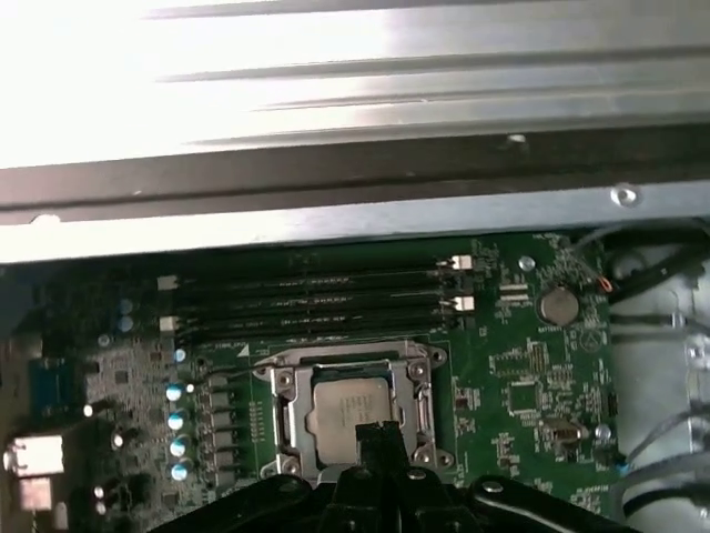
Prompt: In three-dimensional space, how far apart are pixel (221,466) and pixel (362,415) (centimeters)?
Response: 7.9 centimetres.

Prompt: in the picture how much farther away pixel (269,278) is than pixel (409,156)
Report lengths in centimeters.
Response: 14.9 centimetres.

Prompt: Which object has the greater depth, pixel (387,189) or pixel (362,415)?
Response: Pixel (362,415).

Prompt: Estimate the camera's range to pixel (372,358). Report lengths in centimeters.
Response: 23.3 centimetres.

